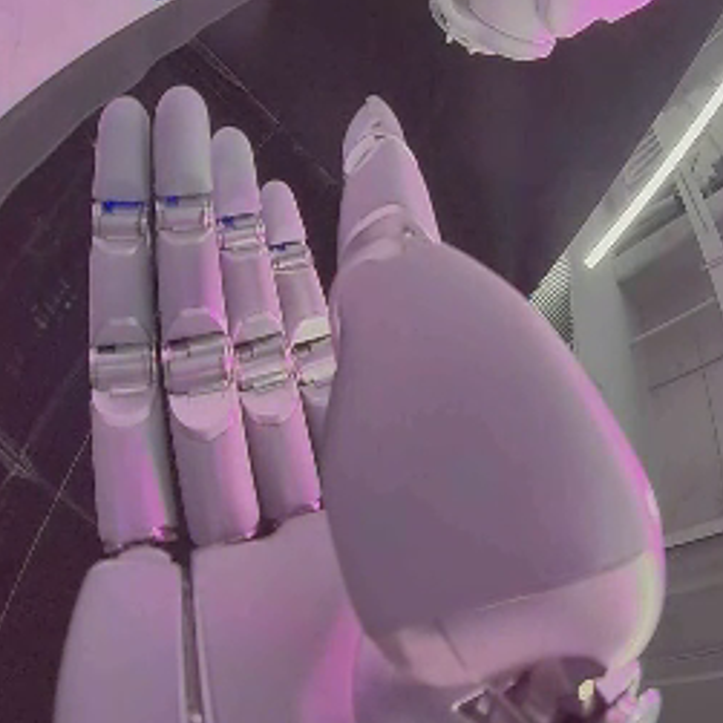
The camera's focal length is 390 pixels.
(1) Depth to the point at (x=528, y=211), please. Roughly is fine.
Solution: It's 48 inches away.
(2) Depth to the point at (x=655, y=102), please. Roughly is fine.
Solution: It's 38 inches away.
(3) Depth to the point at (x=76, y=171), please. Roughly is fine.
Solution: It's 26 inches away.
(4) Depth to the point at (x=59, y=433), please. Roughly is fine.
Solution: It's 24 inches away.
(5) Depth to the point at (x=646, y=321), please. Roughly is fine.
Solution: It's 92 inches away.
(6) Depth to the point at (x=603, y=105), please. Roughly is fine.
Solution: It's 39 inches away.
